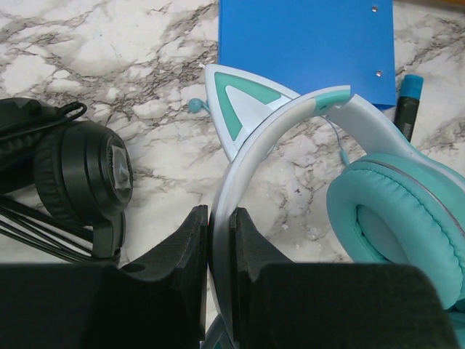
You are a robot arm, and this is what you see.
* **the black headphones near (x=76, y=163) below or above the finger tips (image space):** above
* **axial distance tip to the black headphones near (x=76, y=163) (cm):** 7.4
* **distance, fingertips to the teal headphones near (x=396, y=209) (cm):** 8.5
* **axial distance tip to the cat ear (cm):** 4.4
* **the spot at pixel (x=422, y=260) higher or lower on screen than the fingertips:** lower
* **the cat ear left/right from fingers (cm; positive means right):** 1.1
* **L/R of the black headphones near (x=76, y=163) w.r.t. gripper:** left
